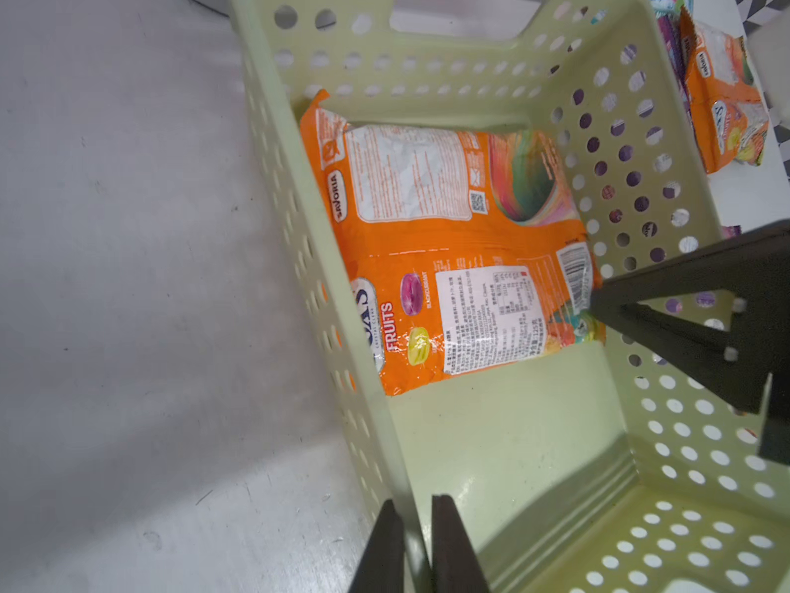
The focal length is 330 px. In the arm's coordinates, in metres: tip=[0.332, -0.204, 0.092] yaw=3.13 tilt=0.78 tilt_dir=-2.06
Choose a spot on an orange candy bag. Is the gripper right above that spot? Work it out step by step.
Orange candy bag: at (458, 225)
Spot straight below the gripper: (403, 505)
Offset right in the image ≈ 0.052 m
Offset up in the image ≈ 0.110 m
Image right, in the arm's axes = (cos(yaw), sin(yaw)) = (cos(3.13), sin(3.13)) = (-1.000, 0.012)
Image up, in the arm's axes = (-sin(yaw), cos(yaw)) = (-0.012, -1.000)
Move = offset right × image right + offset up × image up = 0.052 × (-1.000, 0.012) + 0.110 × (-0.012, -1.000) = (-0.053, -0.109) m
Target = tip + move = (0.332, -0.204) + (-0.053, -0.109) = (0.279, -0.313) m
Length of the move = √((-0.053)² + (-0.109)²) = 0.121 m
Lined up (within 0.02 m)? 0.121 ≥ 0.02, so no
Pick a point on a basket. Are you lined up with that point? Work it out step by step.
Basket: at (607, 480)
Spot straight below the gripper: (403, 505)
Offset right in the image ≈ 0.185 m
Offset up in the image ≈ -0.026 m (as if seen from straight overhead; perspective puts the point's pixel above the landing spot)
Image right, in the arm's axes = (cos(yaw), sin(yaw)) = (cos(3.13), sin(3.13)) = (-1.000, 0.012)
Image up, in the arm's axes = (-sin(yaw), cos(yaw)) = (-0.012, -1.000)
Move = offset right × image right + offset up × image up = 0.185 × (-1.000, 0.012) + (-0.026) × (-0.012, -1.000) = (-0.185, 0.028) m
Target = tip + move = (0.332, -0.204) + (-0.185, 0.028) = (0.147, -0.176) m
Length of the move = √((-0.185)² + 0.028²) = 0.187 m
Lined up (within 0.02 m)? 0.187 ≥ 0.02, so no
